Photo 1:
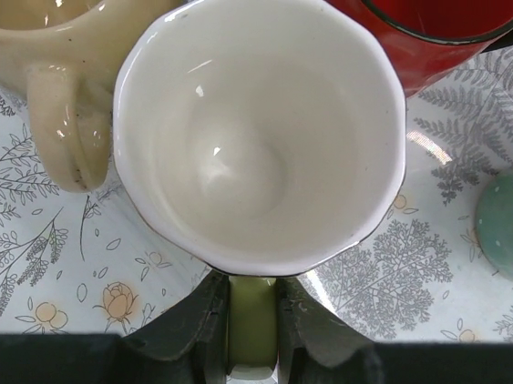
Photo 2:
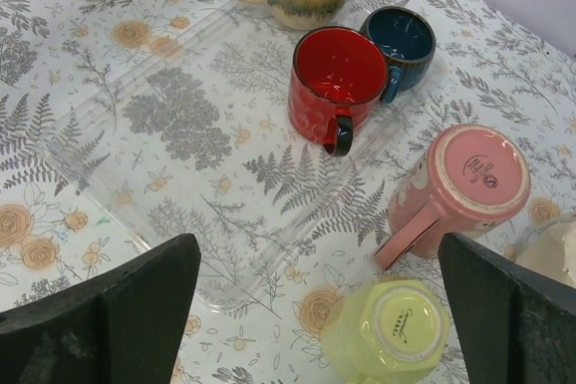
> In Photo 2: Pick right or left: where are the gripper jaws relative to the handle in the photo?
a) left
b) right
a
